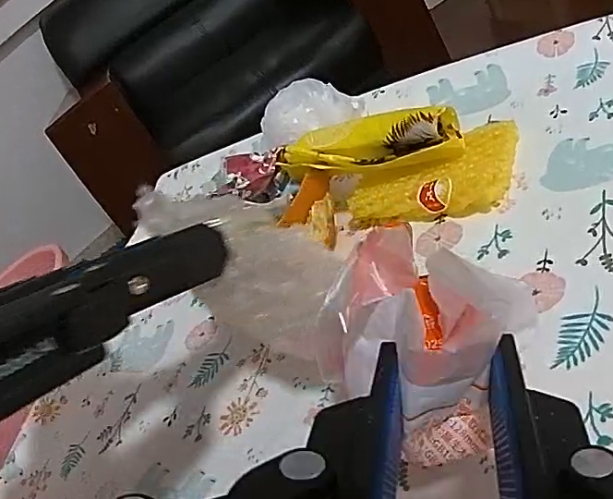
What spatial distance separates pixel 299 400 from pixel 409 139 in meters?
0.128

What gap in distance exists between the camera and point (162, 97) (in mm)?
1527

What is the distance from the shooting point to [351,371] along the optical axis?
0.149 m

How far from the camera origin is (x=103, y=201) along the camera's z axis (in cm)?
119.8

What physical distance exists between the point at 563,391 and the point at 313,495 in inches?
4.49

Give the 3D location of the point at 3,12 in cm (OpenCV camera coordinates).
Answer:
(-102.4, -71.0, 153.4)

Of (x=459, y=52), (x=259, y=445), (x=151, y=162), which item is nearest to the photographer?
(x=259, y=445)

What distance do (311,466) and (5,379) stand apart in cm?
7.1

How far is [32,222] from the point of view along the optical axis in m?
1.867

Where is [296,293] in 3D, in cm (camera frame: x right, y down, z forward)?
(-0.3, 1.5, 19.1)

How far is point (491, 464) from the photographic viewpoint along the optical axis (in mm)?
157

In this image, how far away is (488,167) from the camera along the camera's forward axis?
0.799ft

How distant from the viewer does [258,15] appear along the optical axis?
61.39 inches

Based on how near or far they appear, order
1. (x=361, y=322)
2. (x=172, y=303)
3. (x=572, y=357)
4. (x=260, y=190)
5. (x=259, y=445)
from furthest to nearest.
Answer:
1. (x=172, y=303)
2. (x=260, y=190)
3. (x=259, y=445)
4. (x=572, y=357)
5. (x=361, y=322)

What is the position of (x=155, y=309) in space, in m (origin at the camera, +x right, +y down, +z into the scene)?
(-0.098, 0.038, 0.357)

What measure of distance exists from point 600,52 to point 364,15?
105.9cm

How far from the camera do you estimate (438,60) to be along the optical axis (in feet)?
4.421

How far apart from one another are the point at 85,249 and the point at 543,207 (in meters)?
1.977

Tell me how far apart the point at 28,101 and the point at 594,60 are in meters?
1.857

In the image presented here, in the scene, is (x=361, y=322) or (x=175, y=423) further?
(x=175, y=423)

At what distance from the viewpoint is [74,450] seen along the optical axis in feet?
0.970

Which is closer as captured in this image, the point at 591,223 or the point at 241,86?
the point at 591,223

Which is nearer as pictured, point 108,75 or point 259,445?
point 259,445
